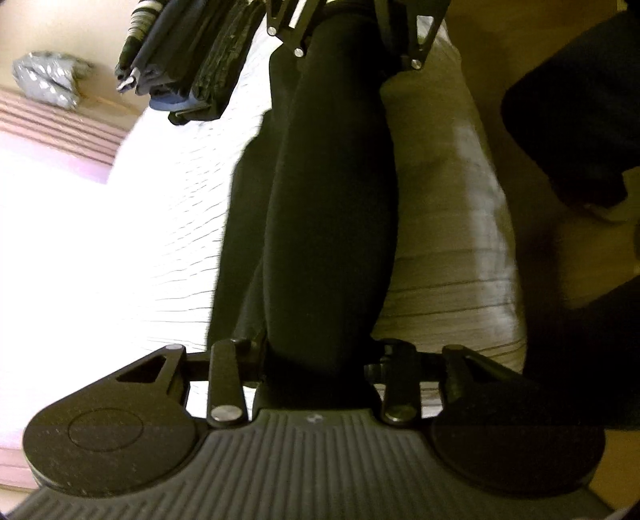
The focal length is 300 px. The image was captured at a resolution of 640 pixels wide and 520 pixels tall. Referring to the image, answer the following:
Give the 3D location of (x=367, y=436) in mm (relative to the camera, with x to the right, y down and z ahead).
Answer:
(10, 39, 56)

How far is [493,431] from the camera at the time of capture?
51mm

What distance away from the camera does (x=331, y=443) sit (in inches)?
2.15

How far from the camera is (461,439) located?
0.05 metres

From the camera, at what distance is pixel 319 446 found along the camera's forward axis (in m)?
0.05

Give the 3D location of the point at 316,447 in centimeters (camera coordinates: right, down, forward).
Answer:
(-0.1, 4.0, 5.4)

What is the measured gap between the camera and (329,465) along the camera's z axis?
4.9 cm

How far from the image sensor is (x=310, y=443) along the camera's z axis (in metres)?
0.06

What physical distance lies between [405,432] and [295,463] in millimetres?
25

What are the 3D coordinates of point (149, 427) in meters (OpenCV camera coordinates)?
(-0.038, 0.038, 0.051)

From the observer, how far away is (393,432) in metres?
0.06

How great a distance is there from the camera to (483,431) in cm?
5.1

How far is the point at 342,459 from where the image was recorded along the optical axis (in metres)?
0.05
